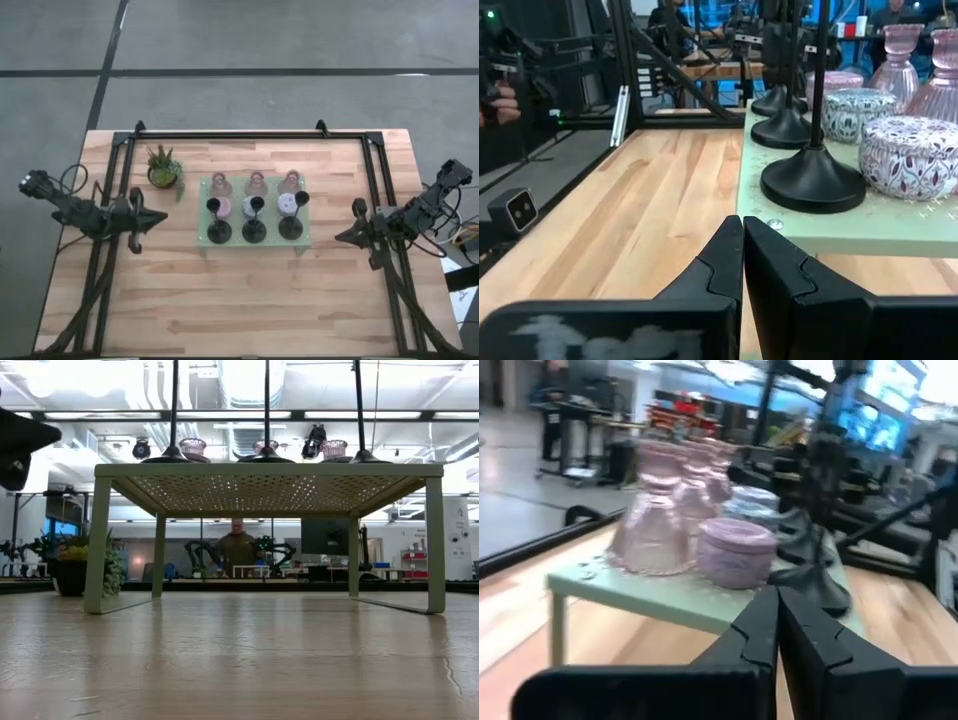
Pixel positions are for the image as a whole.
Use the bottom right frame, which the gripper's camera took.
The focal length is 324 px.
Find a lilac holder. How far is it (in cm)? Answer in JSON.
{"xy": [736, 550], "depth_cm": 23.2}
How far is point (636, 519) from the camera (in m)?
0.240
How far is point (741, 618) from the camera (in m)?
0.080
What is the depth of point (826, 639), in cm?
6.9
